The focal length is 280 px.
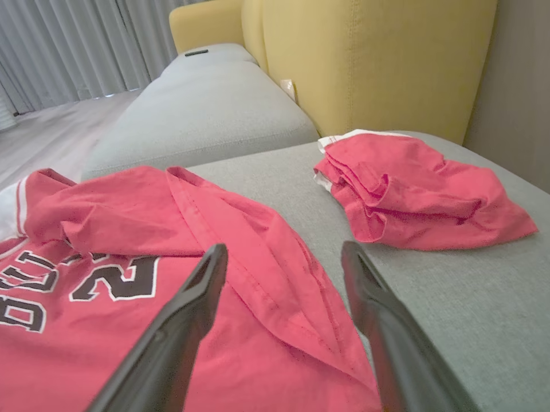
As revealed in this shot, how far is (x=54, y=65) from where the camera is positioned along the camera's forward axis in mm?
3182

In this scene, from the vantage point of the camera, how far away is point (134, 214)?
10.69 inches

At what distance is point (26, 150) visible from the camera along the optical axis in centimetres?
204.7

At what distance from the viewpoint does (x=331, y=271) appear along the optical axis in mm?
226

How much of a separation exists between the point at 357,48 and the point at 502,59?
0.279 meters

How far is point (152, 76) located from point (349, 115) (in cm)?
348.1

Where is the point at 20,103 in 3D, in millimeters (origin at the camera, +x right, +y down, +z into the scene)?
(-2944, -1187, 3308)

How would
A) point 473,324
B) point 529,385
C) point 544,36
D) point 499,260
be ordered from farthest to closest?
point 544,36 > point 499,260 > point 473,324 > point 529,385

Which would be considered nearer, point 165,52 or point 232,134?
point 232,134

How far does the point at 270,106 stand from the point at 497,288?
0.660m

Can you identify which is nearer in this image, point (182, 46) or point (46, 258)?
point (46, 258)

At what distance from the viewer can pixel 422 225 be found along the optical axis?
23.2 centimetres

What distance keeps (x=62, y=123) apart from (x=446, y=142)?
10.083ft

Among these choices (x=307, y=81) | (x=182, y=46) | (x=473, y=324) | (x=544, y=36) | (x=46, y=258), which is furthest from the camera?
(x=182, y=46)

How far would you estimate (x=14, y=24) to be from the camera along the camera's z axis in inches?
115.70

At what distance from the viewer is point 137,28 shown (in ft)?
10.363

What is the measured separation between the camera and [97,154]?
64.9 cm

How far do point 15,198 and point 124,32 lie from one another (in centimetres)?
366.4

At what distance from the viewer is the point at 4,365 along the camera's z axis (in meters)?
0.189

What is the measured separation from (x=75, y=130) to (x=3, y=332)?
2585mm

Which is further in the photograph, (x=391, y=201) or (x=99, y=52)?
(x=99, y=52)

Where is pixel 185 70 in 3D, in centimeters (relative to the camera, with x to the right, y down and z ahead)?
(-41.5, -62.6, 136.1)

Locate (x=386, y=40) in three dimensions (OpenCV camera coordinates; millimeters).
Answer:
(196, -290, 510)
